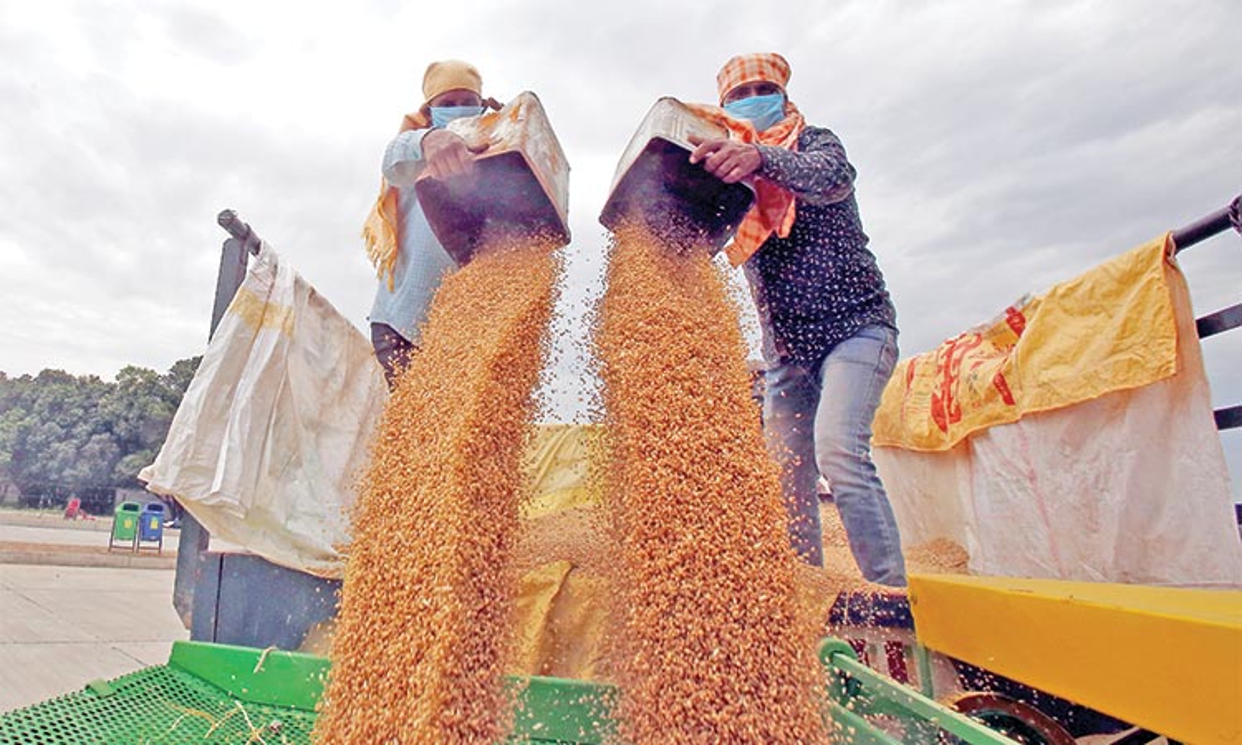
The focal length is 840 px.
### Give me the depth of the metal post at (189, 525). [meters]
2.395 meters

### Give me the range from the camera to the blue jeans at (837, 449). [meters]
2.412 meters

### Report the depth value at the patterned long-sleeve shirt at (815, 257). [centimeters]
256.5 centimeters

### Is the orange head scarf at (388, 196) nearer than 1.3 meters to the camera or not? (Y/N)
N

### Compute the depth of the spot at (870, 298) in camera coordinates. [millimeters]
2574 millimeters

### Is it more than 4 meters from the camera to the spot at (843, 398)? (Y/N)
N

